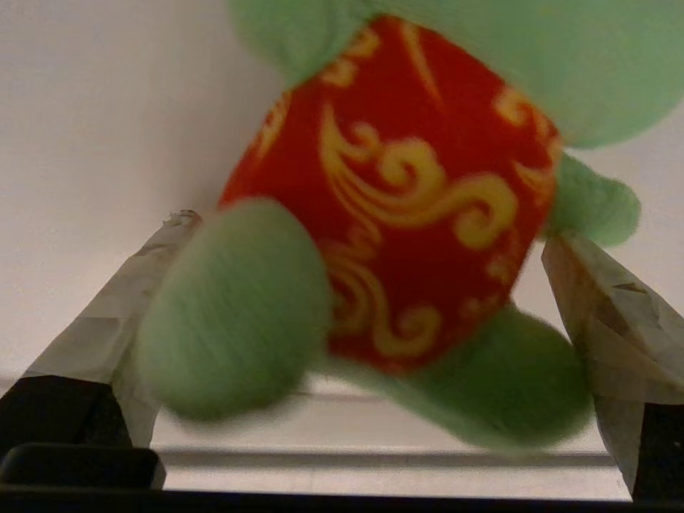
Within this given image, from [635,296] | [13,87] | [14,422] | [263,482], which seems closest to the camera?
[14,422]

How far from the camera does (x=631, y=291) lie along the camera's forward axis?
0.310ft

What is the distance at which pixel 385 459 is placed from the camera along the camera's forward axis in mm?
185

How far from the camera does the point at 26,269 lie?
13.7 centimetres

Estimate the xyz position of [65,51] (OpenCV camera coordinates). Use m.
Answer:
(-0.082, -0.060, 0.133)

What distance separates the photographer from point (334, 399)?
6.96 inches

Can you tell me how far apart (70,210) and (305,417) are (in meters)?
0.108

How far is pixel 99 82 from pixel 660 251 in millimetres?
217

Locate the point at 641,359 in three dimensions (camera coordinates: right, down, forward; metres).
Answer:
(0.053, 0.018, 0.081)

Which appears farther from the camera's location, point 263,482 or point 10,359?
point 263,482

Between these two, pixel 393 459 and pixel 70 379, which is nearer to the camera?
pixel 70 379

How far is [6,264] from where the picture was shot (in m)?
0.135

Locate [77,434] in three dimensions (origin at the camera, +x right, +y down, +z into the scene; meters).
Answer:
(-0.037, 0.025, 0.064)

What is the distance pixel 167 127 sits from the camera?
142mm

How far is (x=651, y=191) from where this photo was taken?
0.595 feet

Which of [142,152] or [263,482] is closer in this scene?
[142,152]

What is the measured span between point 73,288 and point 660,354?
15.1 centimetres

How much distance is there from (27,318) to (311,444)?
0.107 meters

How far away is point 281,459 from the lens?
17.2 cm

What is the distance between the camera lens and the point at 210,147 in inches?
5.74

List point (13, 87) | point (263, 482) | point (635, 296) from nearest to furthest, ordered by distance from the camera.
point (635, 296) < point (13, 87) < point (263, 482)

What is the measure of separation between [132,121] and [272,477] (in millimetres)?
134

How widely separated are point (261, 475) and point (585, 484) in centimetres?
14.6
